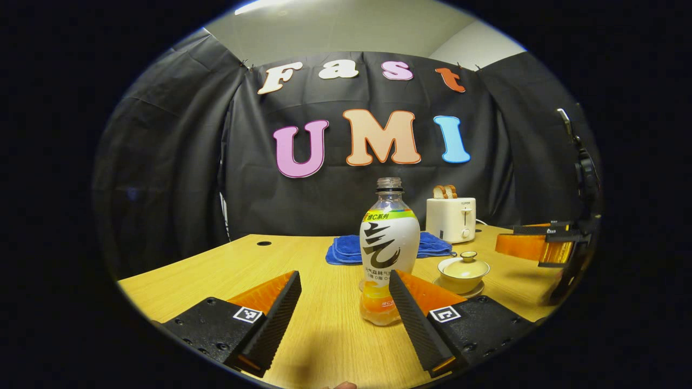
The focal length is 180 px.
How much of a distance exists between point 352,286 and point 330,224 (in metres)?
0.461

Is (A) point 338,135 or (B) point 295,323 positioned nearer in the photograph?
(B) point 295,323

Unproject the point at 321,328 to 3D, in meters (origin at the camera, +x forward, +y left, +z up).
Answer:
(0.165, 0.033, -0.194)

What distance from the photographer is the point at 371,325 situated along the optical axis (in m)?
0.167

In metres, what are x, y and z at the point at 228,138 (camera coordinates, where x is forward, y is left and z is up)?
(0.692, 0.607, 0.355)

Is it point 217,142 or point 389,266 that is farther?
point 217,142

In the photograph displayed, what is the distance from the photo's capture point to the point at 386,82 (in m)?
0.726

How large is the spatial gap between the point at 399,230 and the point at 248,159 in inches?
31.65

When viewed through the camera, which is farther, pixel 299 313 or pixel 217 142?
pixel 217 142

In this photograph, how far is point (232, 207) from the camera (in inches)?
27.88

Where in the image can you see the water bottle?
(388,254)

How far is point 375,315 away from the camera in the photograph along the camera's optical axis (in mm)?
158

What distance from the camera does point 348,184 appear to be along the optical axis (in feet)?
2.413

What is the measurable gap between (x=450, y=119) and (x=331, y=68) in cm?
75.4

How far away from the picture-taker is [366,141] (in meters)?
0.729

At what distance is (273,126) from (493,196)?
1.188 m

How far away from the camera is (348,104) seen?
2.406 ft

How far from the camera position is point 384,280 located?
6.13 inches
